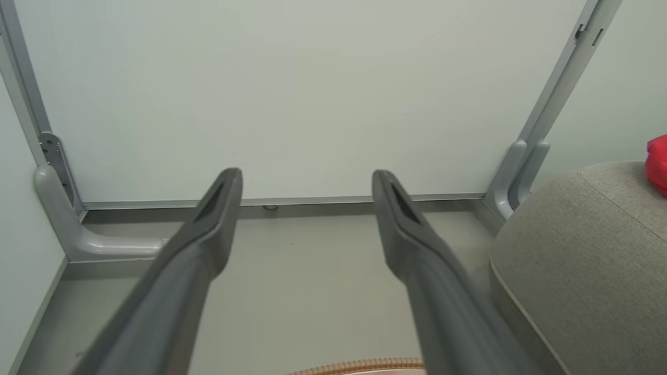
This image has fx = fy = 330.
Need depth of the point at [399, 127] from the camera. In cm, please. Answer in JSON. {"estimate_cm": 68.8}
Distance of the point at [338, 78] from camera < 27 centimeters? Answer in JSON. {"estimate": false}
Please tell me the depth of the point at [487, 46] as seen from the camera. In cm, please. Answer in JSON. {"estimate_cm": 62.4}
Do you think the point at [582, 205] or the point at [415, 110] is closer to the camera? Answer in JSON. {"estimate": "point at [582, 205]"}
The point at [208, 89] is it farther from camera than the point at [171, 281]? Answer in JSON. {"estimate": true}
